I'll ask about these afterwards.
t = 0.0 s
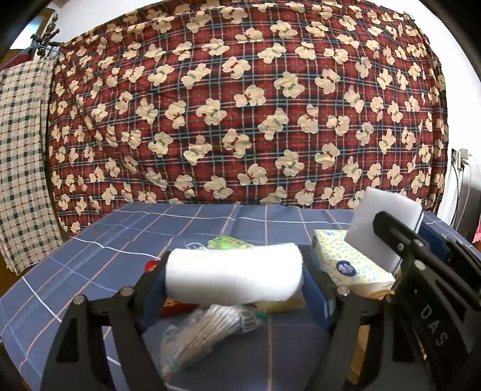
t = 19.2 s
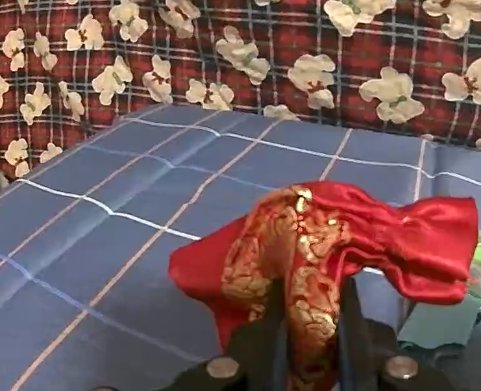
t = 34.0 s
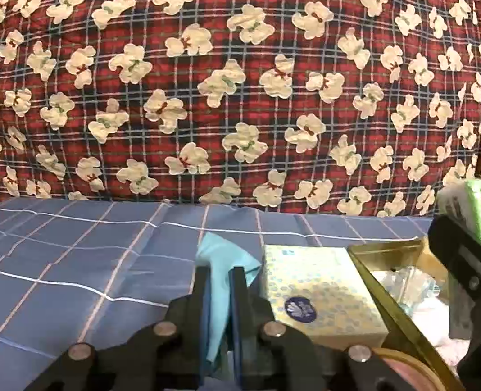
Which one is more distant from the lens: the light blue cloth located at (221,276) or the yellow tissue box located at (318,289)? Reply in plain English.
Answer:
The yellow tissue box is deeper.
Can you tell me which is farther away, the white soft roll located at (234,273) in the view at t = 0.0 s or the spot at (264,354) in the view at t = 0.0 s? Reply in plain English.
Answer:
That would be the spot at (264,354) in the view at t = 0.0 s.
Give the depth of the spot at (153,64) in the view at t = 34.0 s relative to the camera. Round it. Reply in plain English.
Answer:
It's roughly 40cm from the lens.
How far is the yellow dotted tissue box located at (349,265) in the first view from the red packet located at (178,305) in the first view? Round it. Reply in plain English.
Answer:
Roughly 20cm.
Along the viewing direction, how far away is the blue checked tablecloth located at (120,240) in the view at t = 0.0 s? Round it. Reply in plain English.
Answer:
It's about 32cm away.
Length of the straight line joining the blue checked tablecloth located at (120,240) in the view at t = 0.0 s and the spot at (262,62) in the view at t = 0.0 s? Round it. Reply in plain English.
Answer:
~54cm
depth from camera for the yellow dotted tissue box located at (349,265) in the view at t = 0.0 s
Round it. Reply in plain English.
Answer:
About 18cm from the camera.
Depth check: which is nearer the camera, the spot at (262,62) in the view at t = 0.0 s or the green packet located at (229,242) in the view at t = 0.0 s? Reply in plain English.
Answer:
The green packet located at (229,242) in the view at t = 0.0 s is nearer the lens.
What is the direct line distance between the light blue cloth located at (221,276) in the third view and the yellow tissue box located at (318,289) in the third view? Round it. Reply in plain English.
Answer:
My estimate is 12cm.
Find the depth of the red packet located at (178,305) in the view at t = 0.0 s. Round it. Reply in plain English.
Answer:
Estimated at 17cm.
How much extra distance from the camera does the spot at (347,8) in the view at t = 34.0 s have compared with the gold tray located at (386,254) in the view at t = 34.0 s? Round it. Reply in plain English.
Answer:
by 8cm
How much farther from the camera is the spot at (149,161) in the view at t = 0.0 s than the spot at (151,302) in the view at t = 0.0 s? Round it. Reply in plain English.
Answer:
Depth difference is 41cm.
